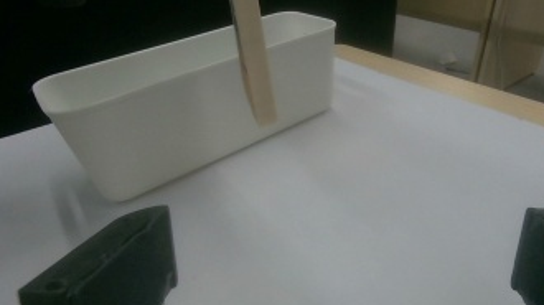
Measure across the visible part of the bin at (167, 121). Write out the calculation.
Physical size ≈ 26.3 cm
Edges: (70, 146), (335, 31)
Apparent size = √((335 − 70)² + (146 − 31)²) = 289 px
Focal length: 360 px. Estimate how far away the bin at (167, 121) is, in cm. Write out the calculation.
Distance from the camera = focal length × physical size / apparent size = 360 × 26.3 / 289 = 32.8 cm
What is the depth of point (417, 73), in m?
0.537
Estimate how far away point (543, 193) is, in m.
0.291
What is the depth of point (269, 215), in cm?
29.6
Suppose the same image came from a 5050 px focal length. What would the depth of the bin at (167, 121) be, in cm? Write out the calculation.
Distance from the camera = focal length × physical size / apparent size = 5050 × 26.3 / 289 = 459.6 cm
